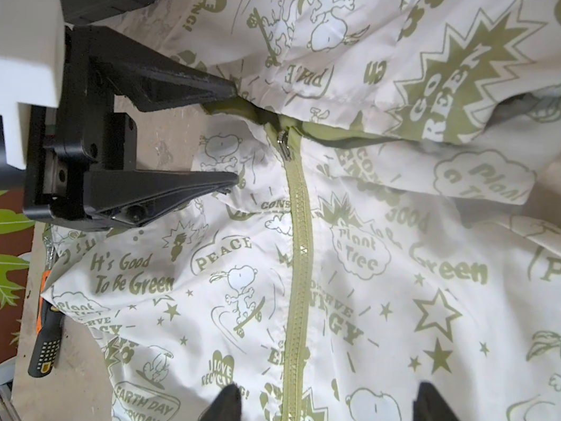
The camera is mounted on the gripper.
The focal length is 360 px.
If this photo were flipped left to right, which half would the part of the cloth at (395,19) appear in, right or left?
Left
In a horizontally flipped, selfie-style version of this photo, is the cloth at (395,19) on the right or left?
Left
